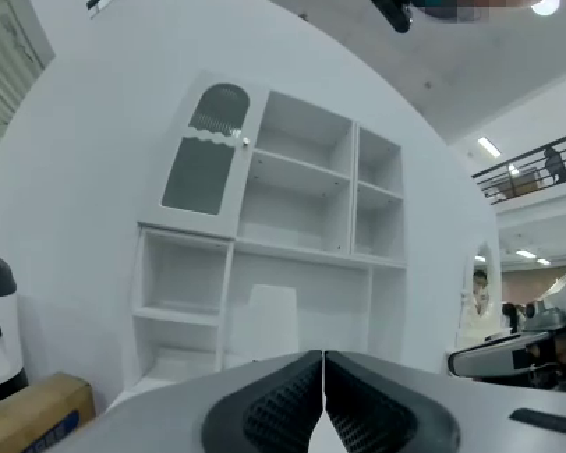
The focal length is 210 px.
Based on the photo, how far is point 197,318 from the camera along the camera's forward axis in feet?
1.835

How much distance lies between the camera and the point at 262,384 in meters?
0.067

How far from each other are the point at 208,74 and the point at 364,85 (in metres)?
1.178

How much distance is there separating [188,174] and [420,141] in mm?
1642

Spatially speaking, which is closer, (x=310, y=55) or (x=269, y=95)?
(x=269, y=95)

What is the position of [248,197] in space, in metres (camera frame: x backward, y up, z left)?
(-0.942, 0.130, 0.152)

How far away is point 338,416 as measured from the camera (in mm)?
72

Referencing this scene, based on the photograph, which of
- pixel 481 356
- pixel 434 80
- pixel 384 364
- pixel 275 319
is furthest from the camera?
pixel 434 80

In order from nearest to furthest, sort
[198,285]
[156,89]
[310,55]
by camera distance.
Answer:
[198,285]
[156,89]
[310,55]

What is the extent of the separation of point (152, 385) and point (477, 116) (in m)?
6.483

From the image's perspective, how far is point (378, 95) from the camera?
4.570 ft

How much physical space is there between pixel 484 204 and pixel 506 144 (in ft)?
16.404

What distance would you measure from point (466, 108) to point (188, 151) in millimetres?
6059

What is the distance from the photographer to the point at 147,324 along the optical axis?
2.051ft

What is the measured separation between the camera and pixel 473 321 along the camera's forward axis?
3.542 feet

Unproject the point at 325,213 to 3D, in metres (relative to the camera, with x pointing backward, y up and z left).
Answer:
(-0.987, 0.062, -0.200)

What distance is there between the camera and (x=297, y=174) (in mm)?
848

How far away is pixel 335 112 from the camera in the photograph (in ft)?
2.877

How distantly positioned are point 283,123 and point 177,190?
62.0 centimetres

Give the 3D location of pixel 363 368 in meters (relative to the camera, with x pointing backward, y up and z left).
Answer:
(-0.072, -0.060, -0.032)

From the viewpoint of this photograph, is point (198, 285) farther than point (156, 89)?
No

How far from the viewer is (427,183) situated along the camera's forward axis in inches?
50.57

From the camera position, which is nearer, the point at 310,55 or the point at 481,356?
the point at 481,356
